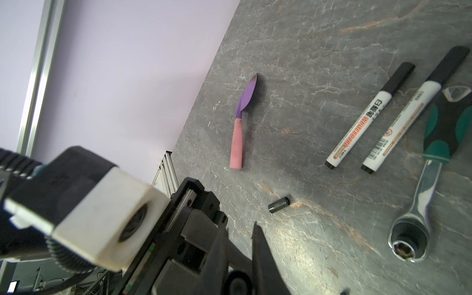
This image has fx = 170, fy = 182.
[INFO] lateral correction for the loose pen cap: right
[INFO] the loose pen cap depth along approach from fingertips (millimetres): 129
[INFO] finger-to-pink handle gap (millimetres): 271
